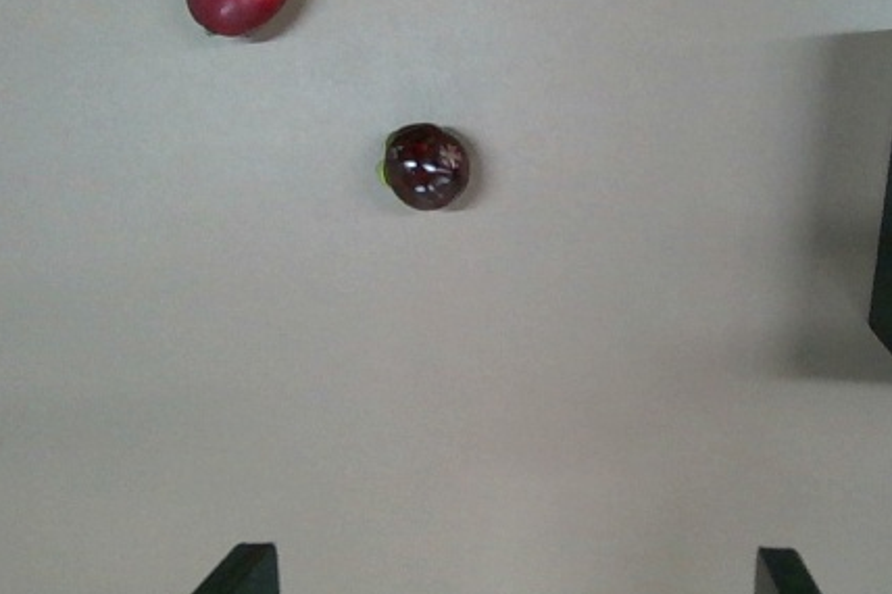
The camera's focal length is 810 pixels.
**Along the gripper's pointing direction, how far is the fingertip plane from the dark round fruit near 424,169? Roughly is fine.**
40cm

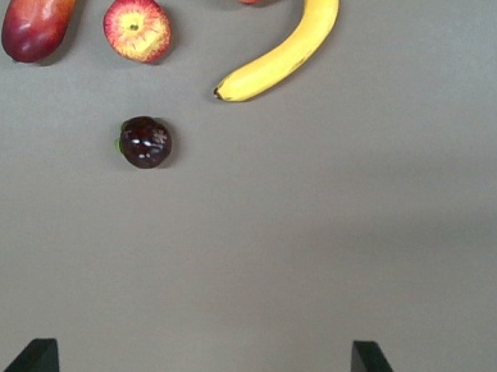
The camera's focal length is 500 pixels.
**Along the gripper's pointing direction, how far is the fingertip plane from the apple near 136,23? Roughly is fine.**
39cm

